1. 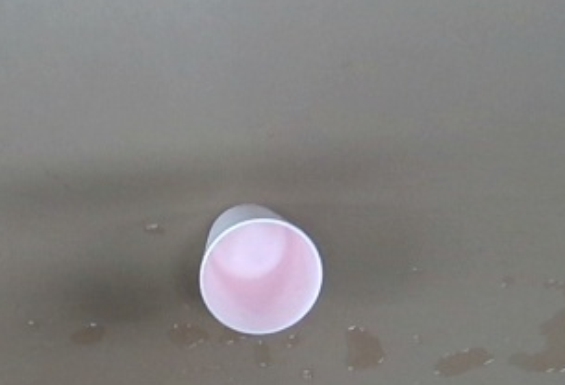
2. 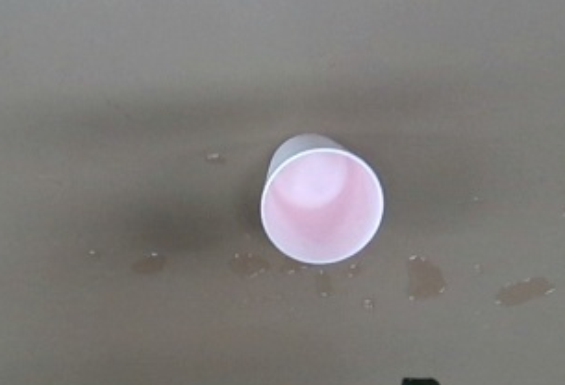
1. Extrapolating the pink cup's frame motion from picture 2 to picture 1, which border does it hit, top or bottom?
bottom
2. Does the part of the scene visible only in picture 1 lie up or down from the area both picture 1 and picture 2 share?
up
